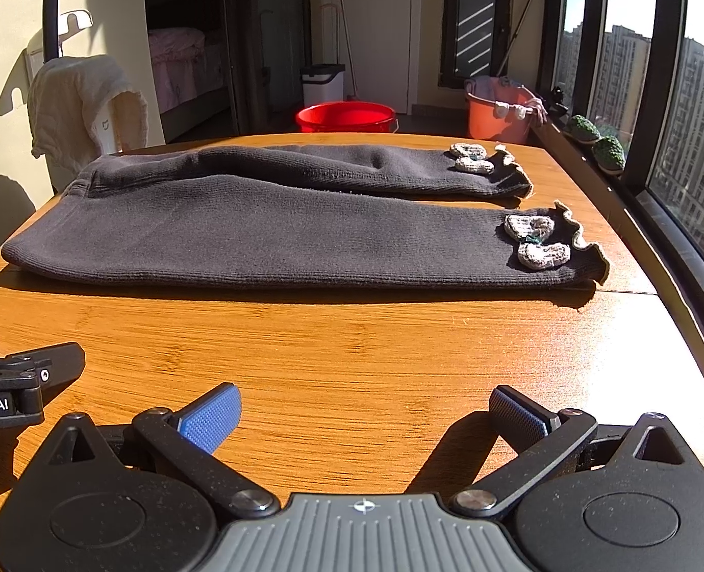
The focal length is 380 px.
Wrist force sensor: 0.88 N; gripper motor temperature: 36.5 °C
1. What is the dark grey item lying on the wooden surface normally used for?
Being worn as clothing
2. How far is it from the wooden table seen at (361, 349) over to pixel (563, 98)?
~232.7 centimeters
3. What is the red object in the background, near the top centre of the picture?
A red plastic basin
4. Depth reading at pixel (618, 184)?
~108.2 centimeters
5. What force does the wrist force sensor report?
The wrist force sensor reports a force of 0.88 N.
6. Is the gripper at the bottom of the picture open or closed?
The gripper is open.
